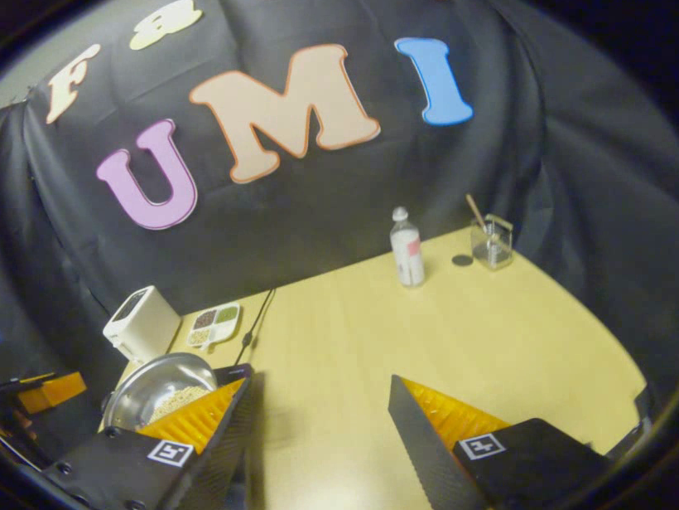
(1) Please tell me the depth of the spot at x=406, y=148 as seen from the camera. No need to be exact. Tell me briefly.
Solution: Maybe 57 centimetres.
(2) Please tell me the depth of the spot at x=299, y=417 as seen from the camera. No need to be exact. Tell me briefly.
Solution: Maybe 36 centimetres.
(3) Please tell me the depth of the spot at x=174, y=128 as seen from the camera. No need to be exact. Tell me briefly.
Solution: Maybe 42 centimetres.
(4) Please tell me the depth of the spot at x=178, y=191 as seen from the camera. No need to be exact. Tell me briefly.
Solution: Maybe 51 centimetres.
